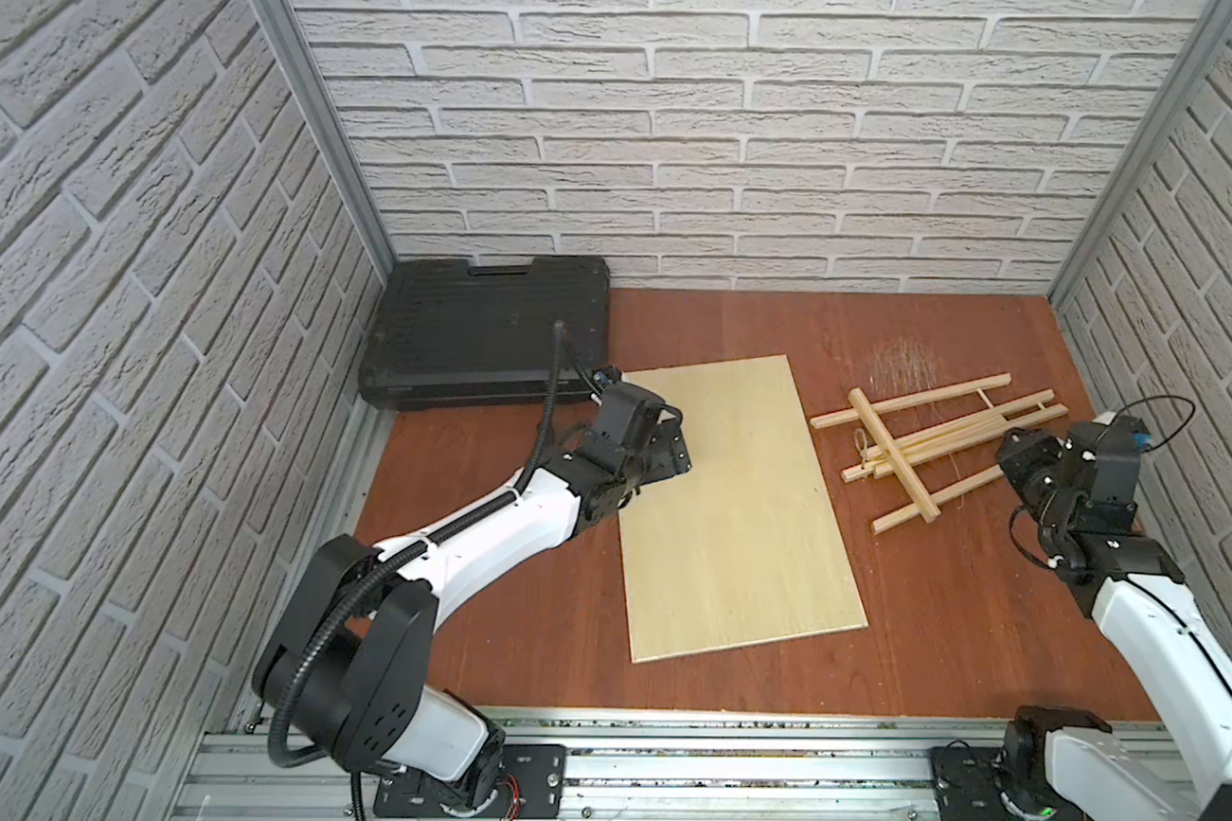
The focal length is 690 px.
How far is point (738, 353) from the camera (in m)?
1.14
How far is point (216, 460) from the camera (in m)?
0.79
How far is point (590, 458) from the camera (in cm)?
68.9
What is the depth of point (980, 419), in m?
1.05
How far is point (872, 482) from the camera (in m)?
0.99
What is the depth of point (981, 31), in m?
0.91
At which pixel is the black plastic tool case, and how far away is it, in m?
(450, 335), 1.073 m
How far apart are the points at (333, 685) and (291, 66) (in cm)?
81.3
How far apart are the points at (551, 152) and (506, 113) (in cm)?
8.5
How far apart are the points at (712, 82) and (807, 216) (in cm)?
28.9
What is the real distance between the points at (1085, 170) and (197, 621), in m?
1.34
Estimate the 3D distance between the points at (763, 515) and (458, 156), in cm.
70.7
